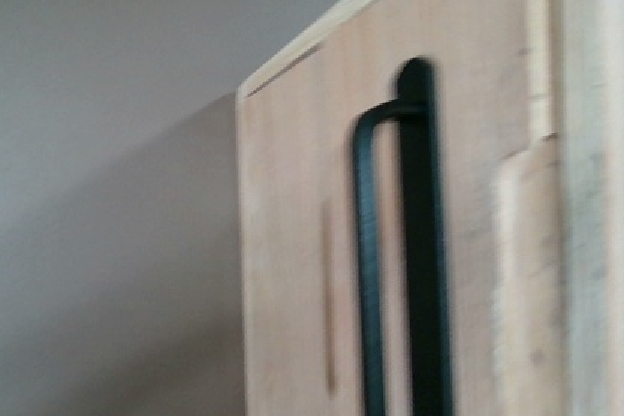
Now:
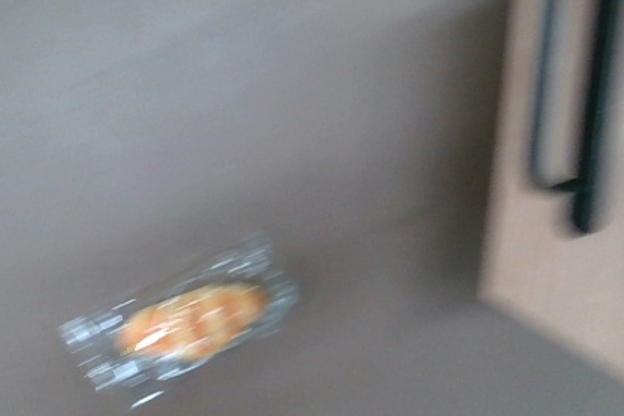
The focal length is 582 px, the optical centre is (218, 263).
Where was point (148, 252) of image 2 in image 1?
out of view
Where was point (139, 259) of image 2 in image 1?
out of view
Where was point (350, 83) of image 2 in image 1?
out of view
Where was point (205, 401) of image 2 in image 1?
out of view
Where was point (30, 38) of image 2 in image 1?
out of view
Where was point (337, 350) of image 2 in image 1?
out of view
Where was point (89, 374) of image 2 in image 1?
out of view
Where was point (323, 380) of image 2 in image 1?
out of view
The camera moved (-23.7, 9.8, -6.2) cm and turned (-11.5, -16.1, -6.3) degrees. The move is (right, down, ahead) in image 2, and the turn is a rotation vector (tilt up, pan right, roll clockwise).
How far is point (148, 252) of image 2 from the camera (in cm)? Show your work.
Same point in image 1: out of view, so can't triangulate
Estimated depth ≈ 54.6 cm
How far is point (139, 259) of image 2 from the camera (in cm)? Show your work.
Same point in image 1: out of view, so can't triangulate
Estimated depth ≈ 54.7 cm
